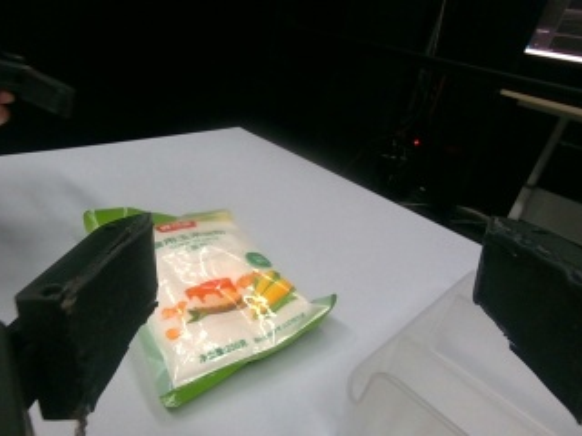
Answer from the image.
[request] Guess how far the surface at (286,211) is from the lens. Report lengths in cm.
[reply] 50.7 centimeters
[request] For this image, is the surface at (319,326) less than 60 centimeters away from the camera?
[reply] yes
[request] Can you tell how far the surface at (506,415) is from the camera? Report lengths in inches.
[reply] 8.4 inches
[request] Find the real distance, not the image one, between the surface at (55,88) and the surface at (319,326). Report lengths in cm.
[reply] 28.6 centimeters
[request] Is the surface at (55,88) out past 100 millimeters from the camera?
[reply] yes
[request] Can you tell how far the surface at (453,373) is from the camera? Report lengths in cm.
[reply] 23.2 centimeters
